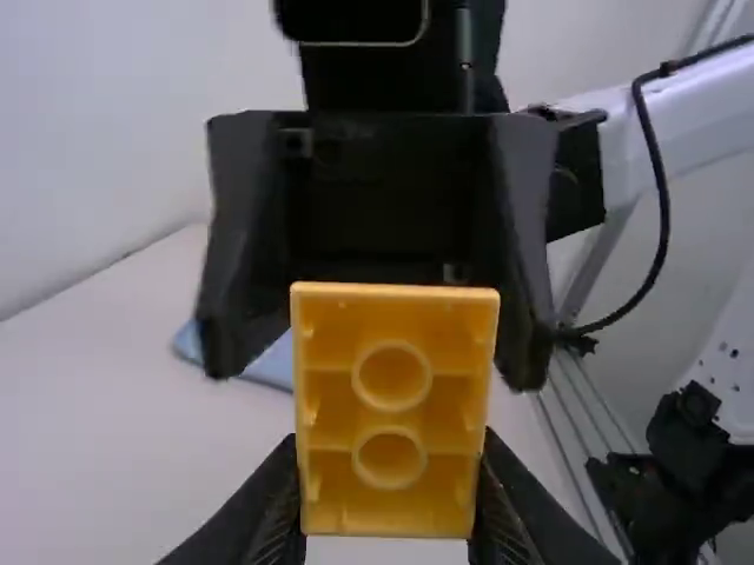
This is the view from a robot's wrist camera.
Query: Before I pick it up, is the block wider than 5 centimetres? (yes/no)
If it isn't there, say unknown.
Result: No.
